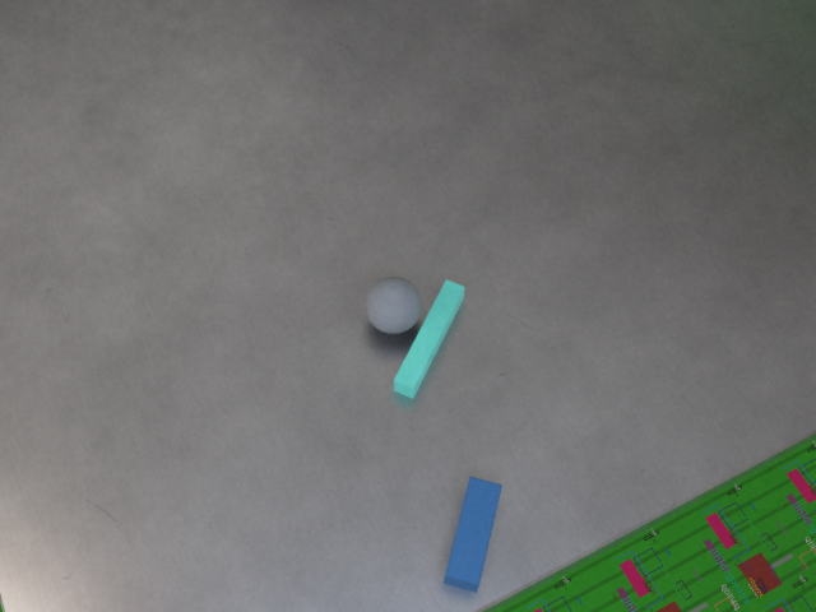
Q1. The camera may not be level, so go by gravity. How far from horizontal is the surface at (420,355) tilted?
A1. 1°

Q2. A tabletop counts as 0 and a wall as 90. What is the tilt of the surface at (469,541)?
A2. 0°

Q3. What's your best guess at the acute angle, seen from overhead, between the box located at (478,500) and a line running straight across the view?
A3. 75°

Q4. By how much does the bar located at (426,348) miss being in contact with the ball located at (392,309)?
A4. 4 millimeters

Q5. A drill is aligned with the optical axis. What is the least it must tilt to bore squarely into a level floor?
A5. 30°

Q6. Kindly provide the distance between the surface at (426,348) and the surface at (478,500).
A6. 110 millimeters

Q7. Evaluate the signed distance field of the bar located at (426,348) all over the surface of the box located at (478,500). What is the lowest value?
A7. 70 millimeters

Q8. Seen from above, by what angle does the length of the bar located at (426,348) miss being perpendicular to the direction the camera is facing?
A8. 65°

